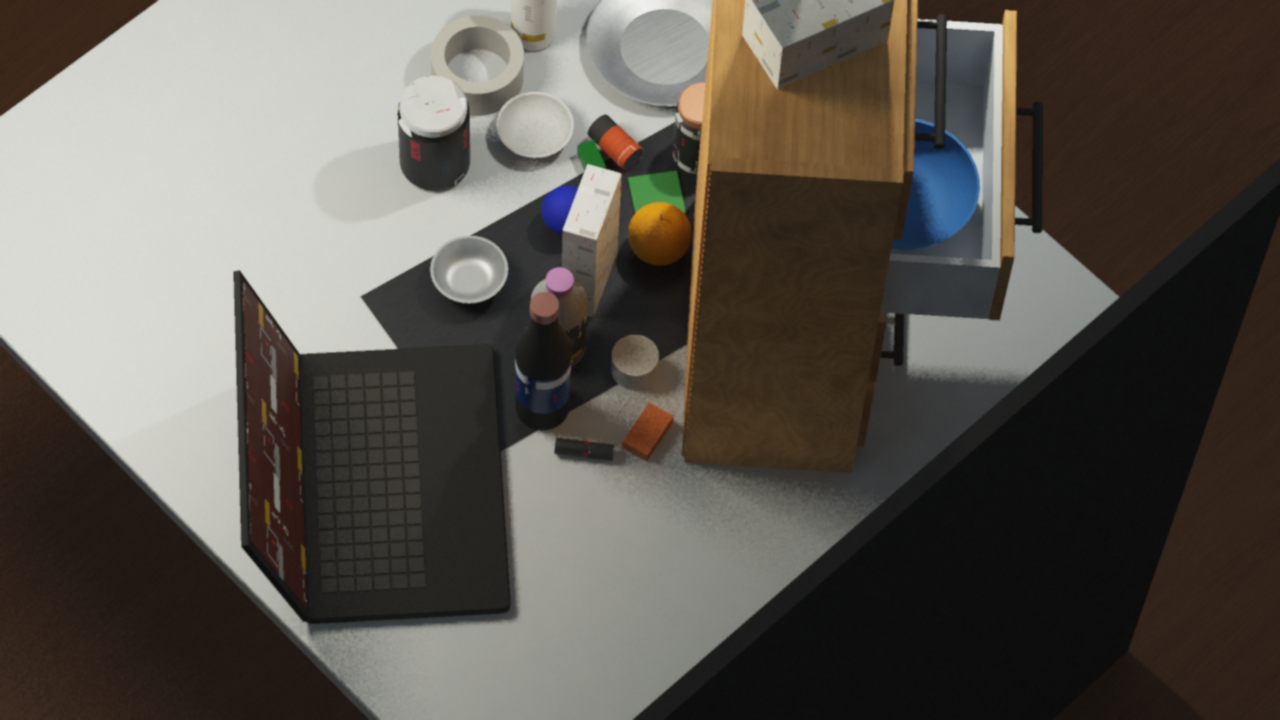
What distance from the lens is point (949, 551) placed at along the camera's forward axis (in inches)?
154.86

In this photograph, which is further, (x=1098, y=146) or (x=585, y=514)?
(x=1098, y=146)

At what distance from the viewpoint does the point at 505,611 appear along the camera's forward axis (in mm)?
4116

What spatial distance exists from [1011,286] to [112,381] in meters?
1.01

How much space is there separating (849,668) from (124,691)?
126.6 cm

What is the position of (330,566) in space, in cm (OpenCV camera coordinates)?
(-33.3, 22.2, 412.7)

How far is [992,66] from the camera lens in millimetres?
3992

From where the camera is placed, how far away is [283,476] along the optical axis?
161.31 inches

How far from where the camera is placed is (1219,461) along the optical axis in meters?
5.08

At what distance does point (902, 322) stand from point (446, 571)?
1.867 ft

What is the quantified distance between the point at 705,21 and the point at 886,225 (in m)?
0.80

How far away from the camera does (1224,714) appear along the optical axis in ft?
16.10

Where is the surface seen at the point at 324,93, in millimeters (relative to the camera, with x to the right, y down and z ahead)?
(-364, -308, 4430)

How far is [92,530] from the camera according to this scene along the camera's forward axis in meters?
4.98

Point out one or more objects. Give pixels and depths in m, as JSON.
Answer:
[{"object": "battery", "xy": [615, 142], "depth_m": 4.371}, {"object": "laptop", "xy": [369, 475], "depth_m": 4.182}]

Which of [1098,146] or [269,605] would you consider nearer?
[269,605]

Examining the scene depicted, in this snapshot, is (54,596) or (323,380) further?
(54,596)

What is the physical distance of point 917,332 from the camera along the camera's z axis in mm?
4303
